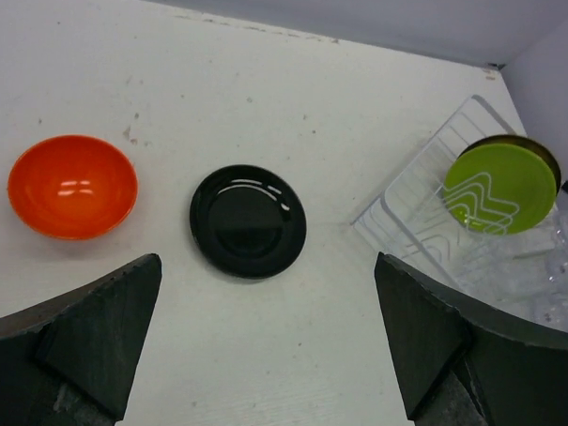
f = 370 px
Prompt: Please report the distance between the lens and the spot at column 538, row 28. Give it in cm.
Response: 77.1

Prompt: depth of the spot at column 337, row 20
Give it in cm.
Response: 66.7

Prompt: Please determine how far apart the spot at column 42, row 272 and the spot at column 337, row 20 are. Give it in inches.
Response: 24.2

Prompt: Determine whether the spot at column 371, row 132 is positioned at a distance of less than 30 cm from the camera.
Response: No

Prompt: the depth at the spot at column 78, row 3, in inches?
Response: 19.6

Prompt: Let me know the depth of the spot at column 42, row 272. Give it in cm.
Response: 36.8

